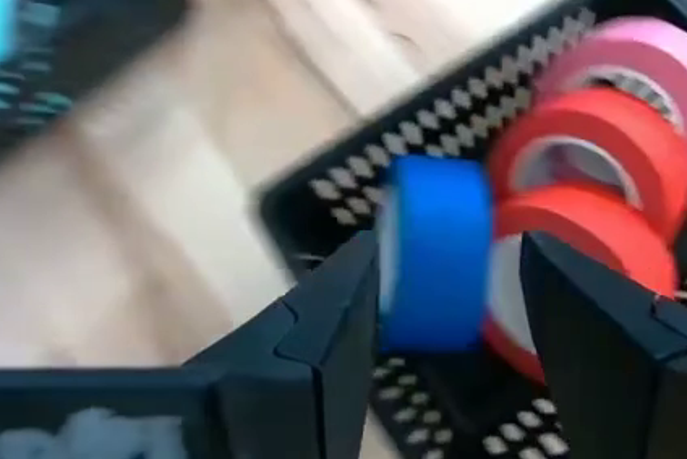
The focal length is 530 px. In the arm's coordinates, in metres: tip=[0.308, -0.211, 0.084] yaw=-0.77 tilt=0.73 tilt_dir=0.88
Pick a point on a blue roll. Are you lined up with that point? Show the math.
Blue roll: pixel (436, 257)
Spot straight below the gripper: (461, 285)
Error right in the picture ≈ -0.007 m
Error up in the picture ≈ 0.007 m
Picture right, in the arm's axes = (cos(yaw), sin(yaw)) = (cos(-0.77), sin(-0.77)) = (0.718, -0.696)
Picture up, in the arm's axes = (-sin(yaw), cos(yaw)) = (0.696, 0.718)
Move = error right × picture right + error up × picture up = -0.007 × (0.718, -0.696) + 0.007 × (0.696, 0.718) = (0.000, 0.010) m
New position = tip + move = (0.308, -0.211) + (0.000, 0.010) = (0.308, -0.201) m
Distance to move = √(0.000² + 0.010²) = 0.010 m
Lined up (within 0.02 m)? 0.010 < 0.02, so yes
